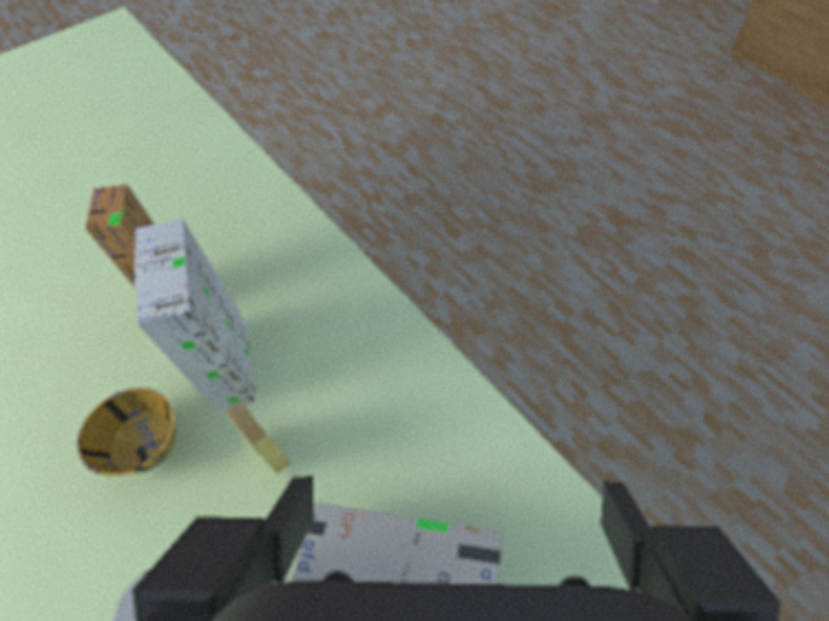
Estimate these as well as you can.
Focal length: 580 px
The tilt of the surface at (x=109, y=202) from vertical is 90 degrees.
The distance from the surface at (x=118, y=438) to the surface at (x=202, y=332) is 17.5 centimetres.
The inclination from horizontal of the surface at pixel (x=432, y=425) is 0 degrees.
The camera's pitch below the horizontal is 57 degrees.
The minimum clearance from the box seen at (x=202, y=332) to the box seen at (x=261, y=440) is 3.4 centimetres.
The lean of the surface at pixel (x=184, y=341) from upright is 0 degrees.
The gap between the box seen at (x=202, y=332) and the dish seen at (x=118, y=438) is 2.7 centimetres.
